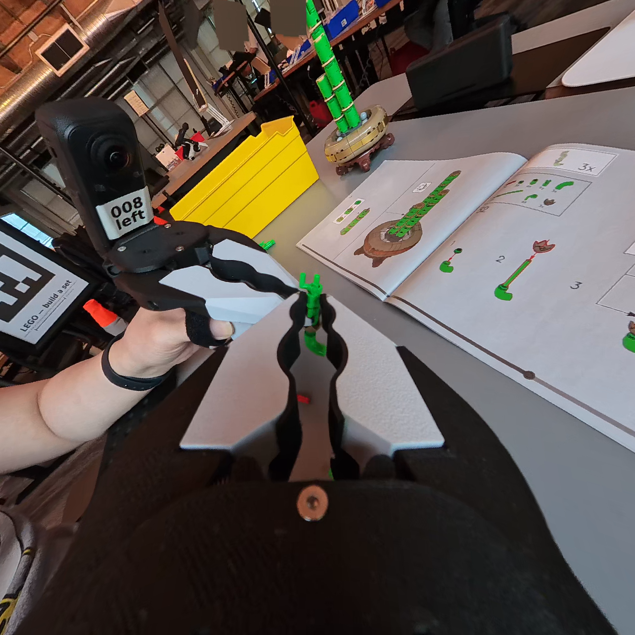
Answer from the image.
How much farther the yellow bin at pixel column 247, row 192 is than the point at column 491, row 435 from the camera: 0.38 metres.
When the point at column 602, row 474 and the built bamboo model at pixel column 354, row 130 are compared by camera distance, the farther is the built bamboo model at pixel column 354, row 130.
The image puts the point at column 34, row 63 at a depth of 4.15 metres.
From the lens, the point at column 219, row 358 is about 0.09 metres away.
